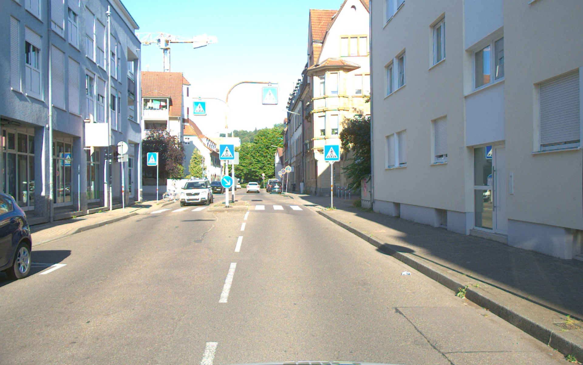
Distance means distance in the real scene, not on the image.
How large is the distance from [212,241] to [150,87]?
59.2m

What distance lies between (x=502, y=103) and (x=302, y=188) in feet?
154

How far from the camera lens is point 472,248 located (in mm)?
10004

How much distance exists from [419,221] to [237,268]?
9.37 meters

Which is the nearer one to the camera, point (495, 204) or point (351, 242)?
point (495, 204)

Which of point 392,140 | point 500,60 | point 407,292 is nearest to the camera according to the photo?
point 407,292

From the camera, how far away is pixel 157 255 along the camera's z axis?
32.7ft

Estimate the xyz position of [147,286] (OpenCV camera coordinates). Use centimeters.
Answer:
(-211, 144, 693)

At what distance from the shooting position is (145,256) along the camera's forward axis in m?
9.94

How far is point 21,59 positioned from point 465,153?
14.3 meters

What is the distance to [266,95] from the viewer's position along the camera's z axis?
2478cm

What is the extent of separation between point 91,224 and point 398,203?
38.0 ft

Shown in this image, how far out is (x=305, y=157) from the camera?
55.2 m

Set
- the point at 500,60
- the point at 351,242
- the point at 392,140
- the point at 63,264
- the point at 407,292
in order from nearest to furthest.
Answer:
the point at 407,292 → the point at 63,264 → the point at 500,60 → the point at 351,242 → the point at 392,140

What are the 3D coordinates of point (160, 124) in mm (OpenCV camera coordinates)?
(-18087, -6938, 65369)

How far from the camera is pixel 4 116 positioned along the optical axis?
1510cm

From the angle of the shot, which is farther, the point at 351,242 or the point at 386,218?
the point at 386,218

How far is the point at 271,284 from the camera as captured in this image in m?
7.18

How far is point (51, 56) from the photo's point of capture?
18.8 metres

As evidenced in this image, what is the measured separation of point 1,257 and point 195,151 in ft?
233

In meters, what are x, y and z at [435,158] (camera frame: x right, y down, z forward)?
(4.27, -0.60, 15.00)

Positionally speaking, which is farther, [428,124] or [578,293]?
[428,124]

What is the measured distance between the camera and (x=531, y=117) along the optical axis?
31.6 ft
